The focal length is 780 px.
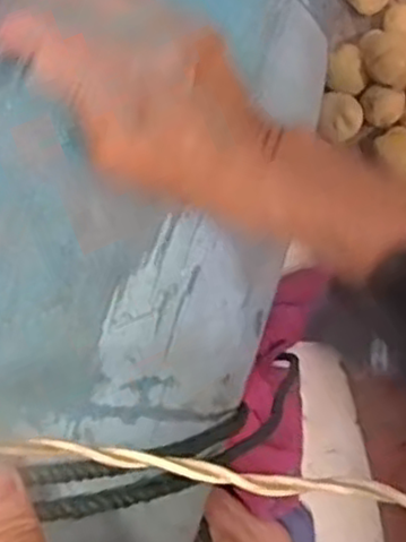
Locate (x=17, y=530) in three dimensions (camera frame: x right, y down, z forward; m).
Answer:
(-0.062, 0.086, 0.277)

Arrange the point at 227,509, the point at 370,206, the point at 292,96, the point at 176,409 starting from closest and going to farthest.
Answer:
1. the point at 370,206
2. the point at 176,409
3. the point at 292,96
4. the point at 227,509

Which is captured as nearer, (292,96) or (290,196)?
(290,196)

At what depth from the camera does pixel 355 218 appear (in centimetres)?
30.1

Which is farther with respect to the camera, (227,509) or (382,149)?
(382,149)

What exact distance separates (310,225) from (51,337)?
111mm

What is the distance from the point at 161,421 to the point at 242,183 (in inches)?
4.48

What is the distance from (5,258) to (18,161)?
0.039 meters

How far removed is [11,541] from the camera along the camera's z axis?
274 millimetres

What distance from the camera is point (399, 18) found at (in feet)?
2.090

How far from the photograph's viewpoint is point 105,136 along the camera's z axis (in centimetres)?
31.3

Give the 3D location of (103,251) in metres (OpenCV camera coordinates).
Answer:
(-0.041, -0.008, 0.324)

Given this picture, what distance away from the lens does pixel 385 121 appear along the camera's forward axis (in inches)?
24.71

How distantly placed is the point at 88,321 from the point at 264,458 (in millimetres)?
316

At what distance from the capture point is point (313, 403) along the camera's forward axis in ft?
2.139

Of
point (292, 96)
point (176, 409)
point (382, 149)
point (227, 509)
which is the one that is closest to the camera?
point (176, 409)

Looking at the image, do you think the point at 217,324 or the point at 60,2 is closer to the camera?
the point at 60,2

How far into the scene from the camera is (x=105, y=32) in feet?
0.994

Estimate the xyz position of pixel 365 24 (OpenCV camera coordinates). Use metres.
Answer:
(0.143, -0.215, 0.659)

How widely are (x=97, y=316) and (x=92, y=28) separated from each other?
0.117 meters

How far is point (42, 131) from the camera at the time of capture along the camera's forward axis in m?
0.309

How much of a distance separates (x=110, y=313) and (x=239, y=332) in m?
0.086

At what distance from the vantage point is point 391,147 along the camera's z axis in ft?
2.057
